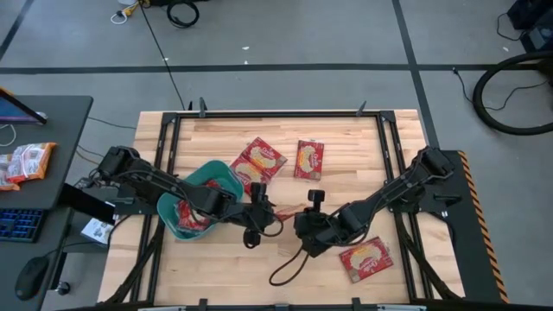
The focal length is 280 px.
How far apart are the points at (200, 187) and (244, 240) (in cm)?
22.9
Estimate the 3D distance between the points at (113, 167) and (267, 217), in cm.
40.1
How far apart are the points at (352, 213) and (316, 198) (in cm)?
14.9
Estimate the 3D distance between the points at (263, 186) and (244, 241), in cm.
17.2
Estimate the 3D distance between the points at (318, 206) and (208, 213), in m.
0.321
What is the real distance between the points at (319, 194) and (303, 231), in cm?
11.6
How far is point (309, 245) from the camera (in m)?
0.691
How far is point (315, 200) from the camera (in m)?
0.798
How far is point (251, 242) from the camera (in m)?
0.784
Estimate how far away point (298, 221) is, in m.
0.750
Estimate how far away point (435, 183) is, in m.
0.655
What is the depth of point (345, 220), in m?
0.672
